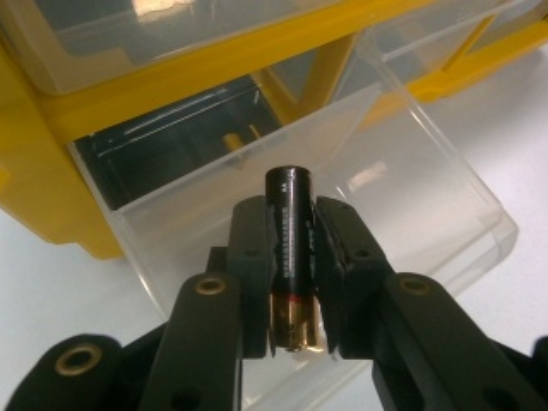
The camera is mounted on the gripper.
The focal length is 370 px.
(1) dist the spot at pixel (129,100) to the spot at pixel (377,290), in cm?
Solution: 8.6
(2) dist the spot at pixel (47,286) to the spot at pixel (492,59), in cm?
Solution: 33.1
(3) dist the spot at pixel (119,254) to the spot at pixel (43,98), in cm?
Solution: 10.7
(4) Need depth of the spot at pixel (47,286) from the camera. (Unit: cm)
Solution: 18.9
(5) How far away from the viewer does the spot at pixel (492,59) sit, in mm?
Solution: 281
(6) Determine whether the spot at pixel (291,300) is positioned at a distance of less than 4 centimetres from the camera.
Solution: Nope.
